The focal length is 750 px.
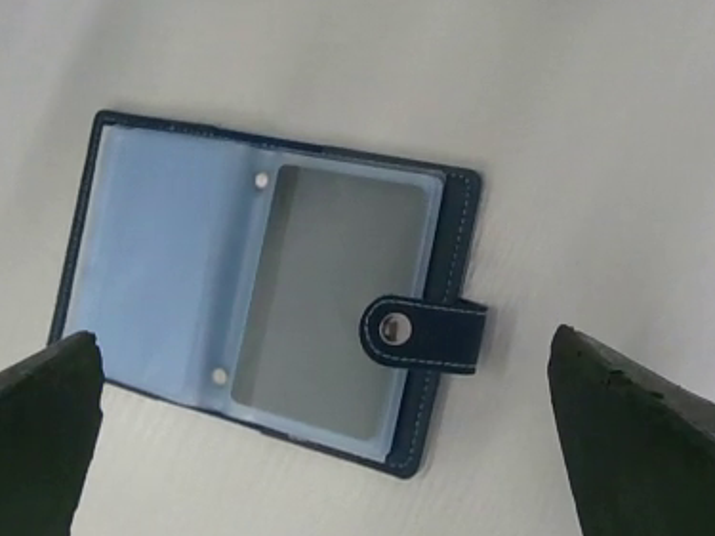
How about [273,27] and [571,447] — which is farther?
[273,27]

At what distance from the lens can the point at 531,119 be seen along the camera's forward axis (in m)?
0.243

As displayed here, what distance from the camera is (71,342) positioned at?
0.132m

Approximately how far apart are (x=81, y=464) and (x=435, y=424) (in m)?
0.137

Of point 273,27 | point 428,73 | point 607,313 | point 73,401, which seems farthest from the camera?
point 273,27

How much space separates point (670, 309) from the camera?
0.226 metres

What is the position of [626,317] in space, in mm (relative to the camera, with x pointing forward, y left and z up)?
(230, -82, -15)

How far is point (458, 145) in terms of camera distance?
0.251 m

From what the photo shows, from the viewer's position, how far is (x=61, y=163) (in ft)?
1.003

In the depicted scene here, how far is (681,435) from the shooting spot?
95mm

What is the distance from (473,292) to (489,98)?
65 mm

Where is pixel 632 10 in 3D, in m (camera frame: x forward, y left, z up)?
(0.235, -0.087, 0.082)

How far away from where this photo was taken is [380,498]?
0.827ft

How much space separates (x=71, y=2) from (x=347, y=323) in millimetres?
185

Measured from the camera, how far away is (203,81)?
0.286 meters

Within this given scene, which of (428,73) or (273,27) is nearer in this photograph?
(428,73)

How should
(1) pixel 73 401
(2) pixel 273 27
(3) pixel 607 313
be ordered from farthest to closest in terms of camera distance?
1. (2) pixel 273 27
2. (3) pixel 607 313
3. (1) pixel 73 401

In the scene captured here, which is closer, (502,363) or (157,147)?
(502,363)

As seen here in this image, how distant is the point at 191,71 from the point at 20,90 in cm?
8.6

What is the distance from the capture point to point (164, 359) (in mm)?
274

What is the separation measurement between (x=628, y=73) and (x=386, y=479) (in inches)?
6.04

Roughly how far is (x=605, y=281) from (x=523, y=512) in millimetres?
77

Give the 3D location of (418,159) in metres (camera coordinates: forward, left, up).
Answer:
(0.255, -0.021, 0.037)
